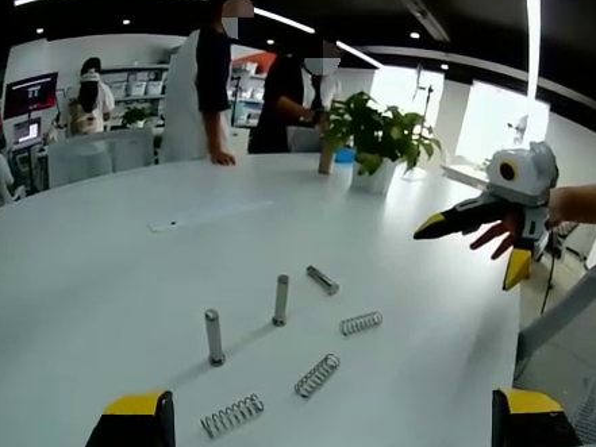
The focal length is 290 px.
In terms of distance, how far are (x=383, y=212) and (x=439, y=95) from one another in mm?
4612

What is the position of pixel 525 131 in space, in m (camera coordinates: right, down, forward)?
(3.265, -1.554, 3.106)

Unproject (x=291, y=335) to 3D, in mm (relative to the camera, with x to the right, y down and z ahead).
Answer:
(-8, 115, 278)

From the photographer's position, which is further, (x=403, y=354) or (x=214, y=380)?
(x=403, y=354)

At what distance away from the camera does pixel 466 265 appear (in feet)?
1.67

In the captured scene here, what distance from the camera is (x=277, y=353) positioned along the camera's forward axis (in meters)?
0.25

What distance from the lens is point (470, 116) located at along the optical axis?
384.5cm

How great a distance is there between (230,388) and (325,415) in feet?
0.27

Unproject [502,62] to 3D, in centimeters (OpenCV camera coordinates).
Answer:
(296.2, -266.7, 304.2)

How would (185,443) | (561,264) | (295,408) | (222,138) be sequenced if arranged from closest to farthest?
(185,443) < (295,408) < (222,138) < (561,264)

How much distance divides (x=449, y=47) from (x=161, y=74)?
4.49m

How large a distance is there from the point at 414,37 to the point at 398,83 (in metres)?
1.00

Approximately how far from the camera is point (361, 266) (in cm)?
43.9

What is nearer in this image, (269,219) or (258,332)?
(258,332)

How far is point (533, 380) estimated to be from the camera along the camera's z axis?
221 millimetres

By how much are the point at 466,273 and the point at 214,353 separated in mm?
469

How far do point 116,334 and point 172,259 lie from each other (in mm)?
161

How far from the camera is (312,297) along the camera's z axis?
347 mm

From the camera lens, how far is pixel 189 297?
31.3 centimetres

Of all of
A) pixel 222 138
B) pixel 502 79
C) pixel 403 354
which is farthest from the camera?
pixel 502 79

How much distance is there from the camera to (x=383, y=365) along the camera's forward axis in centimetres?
25.0

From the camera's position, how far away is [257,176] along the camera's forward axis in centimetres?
93.0

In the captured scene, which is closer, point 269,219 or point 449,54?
point 269,219
